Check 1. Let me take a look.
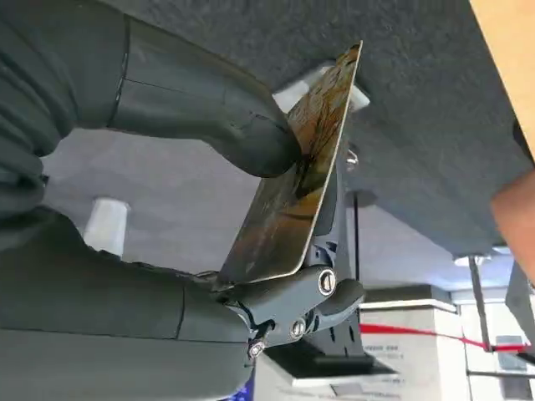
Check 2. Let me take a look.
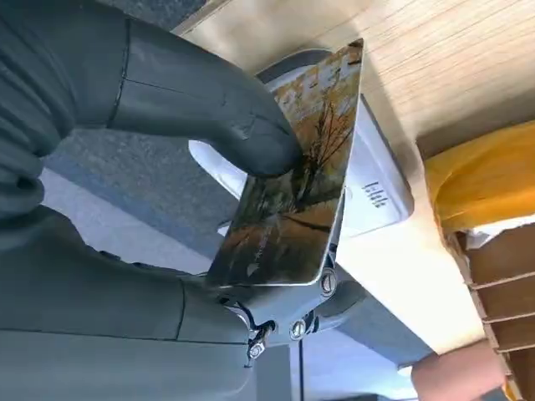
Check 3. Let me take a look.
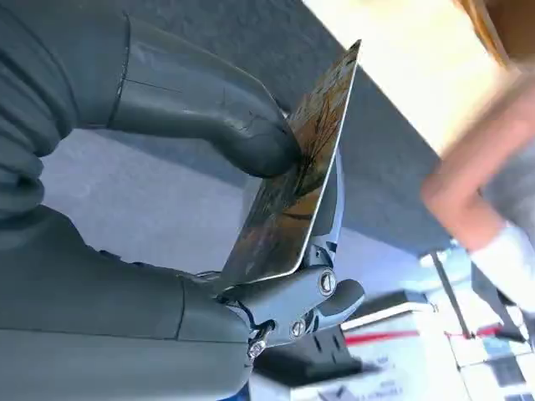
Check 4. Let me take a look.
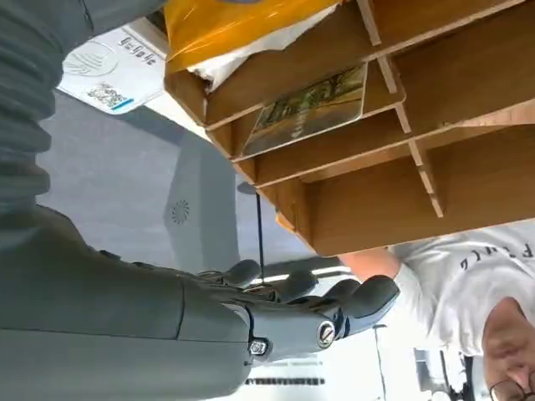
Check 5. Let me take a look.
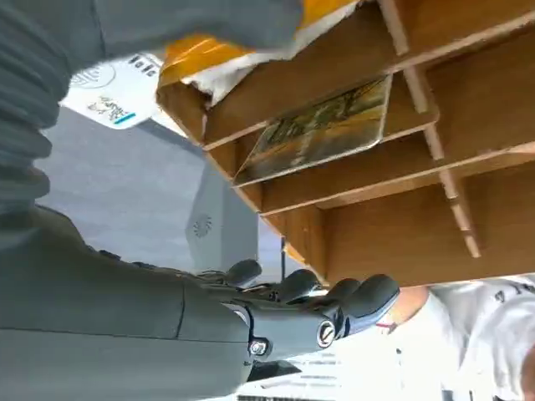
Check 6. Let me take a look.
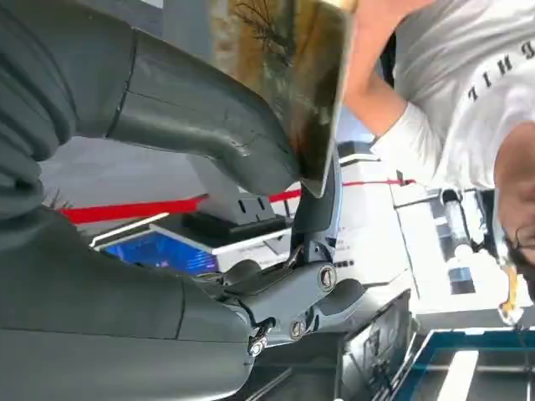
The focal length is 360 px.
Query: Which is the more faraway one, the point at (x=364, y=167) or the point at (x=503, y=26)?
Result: the point at (x=364, y=167)
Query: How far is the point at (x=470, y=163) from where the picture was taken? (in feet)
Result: 2.4 ft
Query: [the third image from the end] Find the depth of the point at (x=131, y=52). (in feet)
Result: 0.7 ft
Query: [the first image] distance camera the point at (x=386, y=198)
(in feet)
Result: 8.0 ft
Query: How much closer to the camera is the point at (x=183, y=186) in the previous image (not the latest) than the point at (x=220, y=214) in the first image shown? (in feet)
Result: 1.8 ft
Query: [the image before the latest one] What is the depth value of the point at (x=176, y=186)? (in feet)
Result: 7.7 ft
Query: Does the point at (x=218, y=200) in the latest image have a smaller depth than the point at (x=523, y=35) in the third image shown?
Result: no
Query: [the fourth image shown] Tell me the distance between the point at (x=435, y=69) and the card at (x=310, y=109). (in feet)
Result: 0.3 ft
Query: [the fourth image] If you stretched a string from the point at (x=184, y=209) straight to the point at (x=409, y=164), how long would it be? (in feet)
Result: 3.9 ft
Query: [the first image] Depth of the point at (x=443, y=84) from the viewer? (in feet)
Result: 4.5 ft
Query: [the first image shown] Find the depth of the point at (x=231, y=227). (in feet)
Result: 10.5 ft
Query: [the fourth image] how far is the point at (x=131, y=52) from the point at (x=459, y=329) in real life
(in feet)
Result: 2.7 ft
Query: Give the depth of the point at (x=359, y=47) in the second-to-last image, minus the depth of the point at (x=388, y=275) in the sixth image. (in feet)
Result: -18.4 ft
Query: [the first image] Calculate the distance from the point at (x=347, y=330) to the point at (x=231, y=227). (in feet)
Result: 7.2 ft
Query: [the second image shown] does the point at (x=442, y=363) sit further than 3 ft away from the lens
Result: no
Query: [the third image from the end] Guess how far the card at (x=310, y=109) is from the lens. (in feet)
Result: 0.5 ft
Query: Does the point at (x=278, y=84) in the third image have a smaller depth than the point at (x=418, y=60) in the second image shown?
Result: no
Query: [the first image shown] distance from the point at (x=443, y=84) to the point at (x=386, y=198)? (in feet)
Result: 3.8 ft
